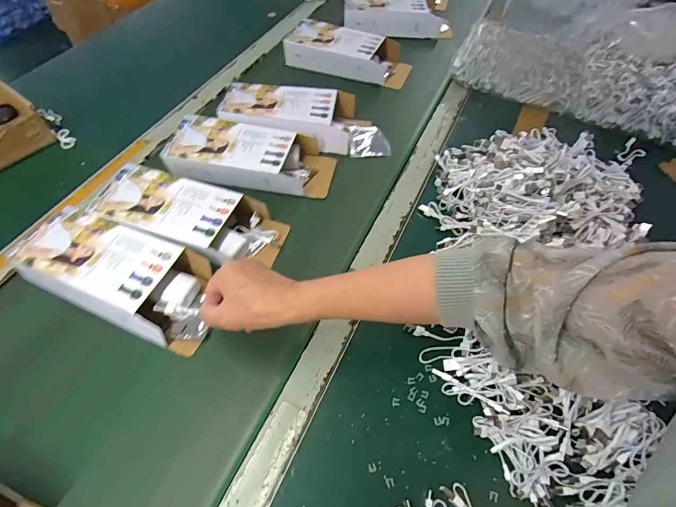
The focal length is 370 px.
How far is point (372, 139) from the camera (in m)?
0.645
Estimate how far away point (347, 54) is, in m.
0.753
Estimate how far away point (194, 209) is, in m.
0.497
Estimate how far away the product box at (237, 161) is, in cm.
59.5
